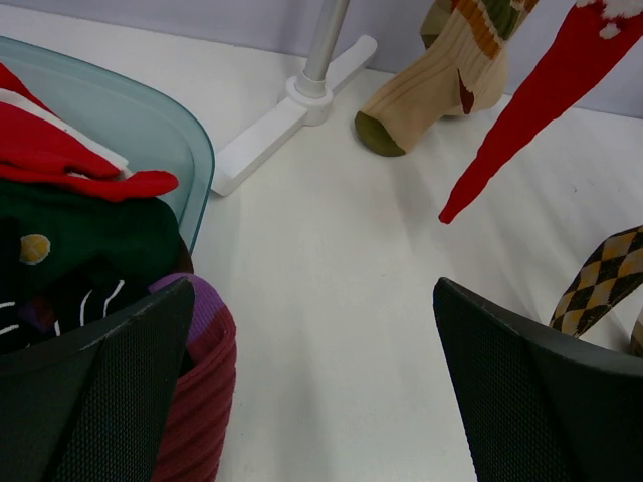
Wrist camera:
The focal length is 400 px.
Input: Tell me how far into the scene the surface at (458, 263) sits, measured from the camera. Give it in inches. Format: JSON
Output: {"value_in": 14.7}
Input: Tell me how far into the scene the maroon-and-purple sock located at (201, 382) sits, measured from the camera. Give it in inches. Format: JSON
Output: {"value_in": 6.3}
Input: Tell me how far into the scene the tan green-toed sock located at (432, 90) sits, measured from the camera. Give it in inches. Format: JSON
Output: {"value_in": 16.8}
Input: Tell me how far into the scene the red sock located at (532, 110) sits, measured from the camera. Give it in inches. Format: JSON
Output: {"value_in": 10.0}
Input: Tell me how far into the scene the surface at (21, 174) sits, measured from the camera. Give it in inches. Format: JSON
Output: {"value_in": 7.5}
Input: Tell me how far into the scene the surface at (111, 19) sits, measured from the camera. Give it in inches. Format: JSON
Output: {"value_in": 19.1}
